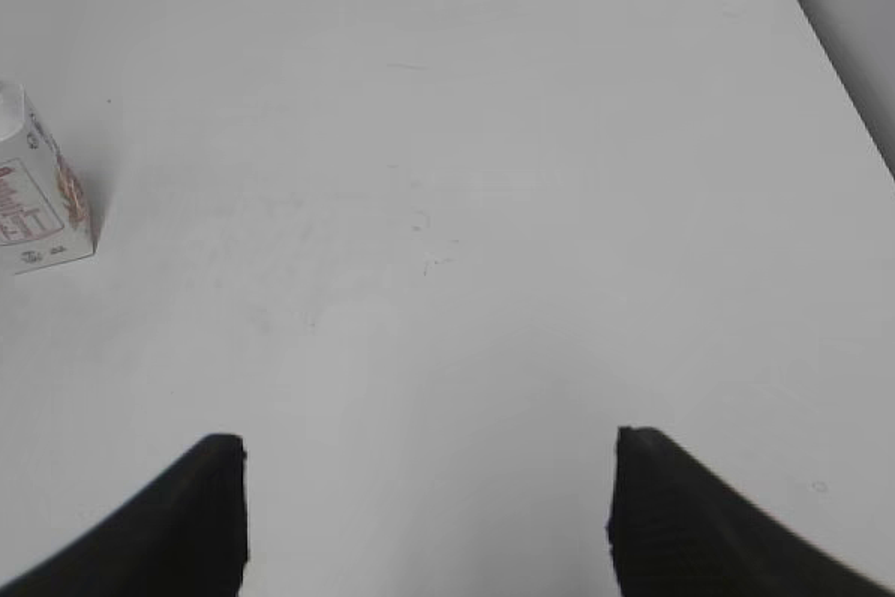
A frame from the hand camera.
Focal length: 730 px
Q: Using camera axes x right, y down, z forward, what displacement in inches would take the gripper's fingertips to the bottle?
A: (-8.8, -4.1, 10.8)
